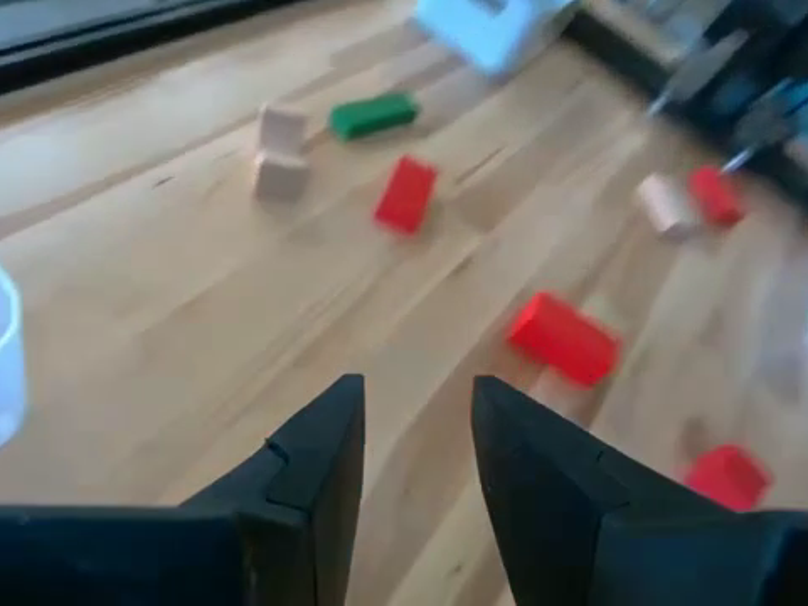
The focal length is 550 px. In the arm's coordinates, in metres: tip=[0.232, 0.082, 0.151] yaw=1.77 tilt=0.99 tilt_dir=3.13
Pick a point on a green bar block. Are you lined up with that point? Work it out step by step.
Green bar block: at (361, 118)
Going straight down, the gripper lands at: (286, 559)
Offset right in the image: about 0.026 m
Offset up in the image: about 0.309 m
Image right, in the arm's axes = (cos(yaw), sin(yaw)) = (cos(1.77), sin(1.77)) = (-0.198, 0.980)
Image up, in the arm's axes = (-sin(yaw), cos(yaw)) = (-0.980, -0.198)
Move = offset right * image right + offset up * image up = 0.026 * (-0.198, 0.980) + 0.309 * (-0.980, -0.198) = (-0.308, -0.036) m
Goal = tip + move = (0.232, 0.082) + (-0.308, -0.036) = (-0.076, 0.046) m
Length of the move = sqrt((-0.308)^2 + (-0.036)^2) = 0.310 m
Lined up (within 0.02 m)? 0.310 >= 0.02, so no
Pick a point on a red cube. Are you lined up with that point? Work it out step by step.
Red cube: at (554, 334)
Going straight down, the gripper lands at: (286, 559)
Offset right in the image: about 0.152 m
Offset up in the image: about 0.133 m
Image right, in the arm's axes = (cos(yaw), sin(yaw)) = (cos(1.77), sin(1.77)) = (-0.198, 0.980)
Image up, in the arm's axes = (-sin(yaw), cos(yaw)) = (-0.980, -0.198)
Move = offset right * image right + offset up * image up = 0.152 * (-0.198, 0.980) + 0.133 * (-0.980, -0.198) = (-0.160, 0.123) m
Goal = tip + move = (0.232, 0.082) + (-0.160, 0.123) = (0.072, 0.205) m
Length of the move = sqrt((-0.160)^2 + 0.123^2) = 0.202 m
Lined up (within 0.02 m)? 0.202 >= 0.02, so no
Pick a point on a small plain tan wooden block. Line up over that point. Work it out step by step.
Small plain tan wooden block: at (281, 175)
Going straight down, the gripper lands at: (286, 559)
Offset right in the image: about -0.027 m
Offset up in the image: about 0.221 m
Image right, in the arm's axes = (cos(yaw), sin(yaw)) = (cos(1.77), sin(1.77)) = (-0.198, 0.980)
Image up, in the arm's axes = (-sin(yaw), cos(yaw)) = (-0.980, -0.198)
Move = offset right * image right + offset up * image up = -0.027 * (-0.198, 0.980) + 0.221 * (-0.980, -0.198) = (-0.211, -0.070) m
Goal = tip + move = (0.232, 0.082) + (-0.211, -0.070) = (0.021, 0.012) m
Length of the move = sqrt((-0.211)^2 + (-0.070)^2) = 0.222 m
Lined up already (within 0.02 m)? 0.222 >= 0.02, so no
